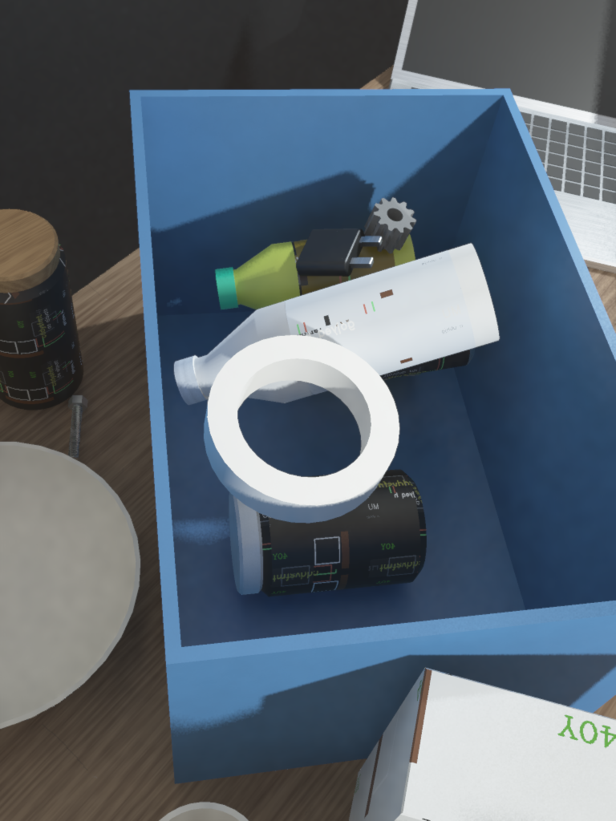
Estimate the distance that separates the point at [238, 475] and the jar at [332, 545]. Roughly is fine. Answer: Estimated: 125 mm.
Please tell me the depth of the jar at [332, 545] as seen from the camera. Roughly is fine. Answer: I'd say 579 mm.
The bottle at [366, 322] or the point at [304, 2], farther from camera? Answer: The point at [304, 2] is the more distant one.
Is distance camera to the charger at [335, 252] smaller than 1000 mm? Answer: yes
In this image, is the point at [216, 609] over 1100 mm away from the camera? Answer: no
